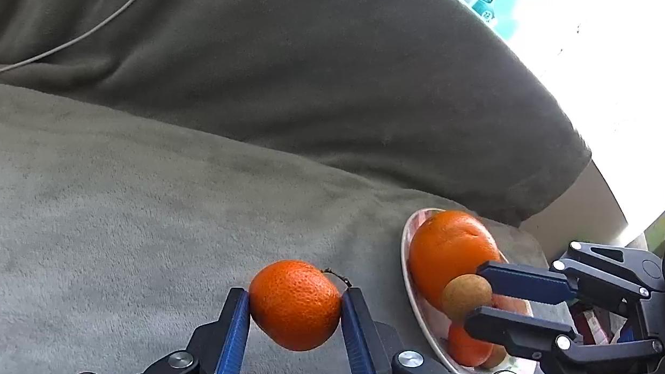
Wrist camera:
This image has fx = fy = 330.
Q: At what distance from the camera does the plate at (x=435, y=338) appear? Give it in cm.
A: 19.1 centimeters, roughly.
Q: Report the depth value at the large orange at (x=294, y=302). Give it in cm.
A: Estimated at 11.1 centimeters.
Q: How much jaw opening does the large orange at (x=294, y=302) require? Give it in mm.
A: Looks like 35 millimeters.
